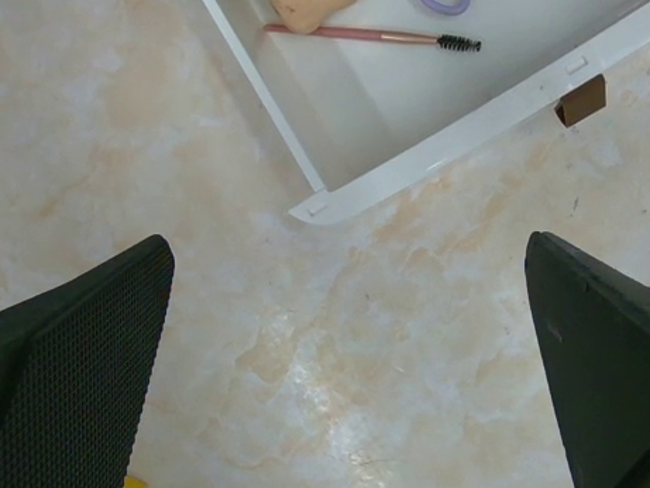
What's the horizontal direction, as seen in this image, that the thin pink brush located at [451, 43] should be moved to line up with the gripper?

left

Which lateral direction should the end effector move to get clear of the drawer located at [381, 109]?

left

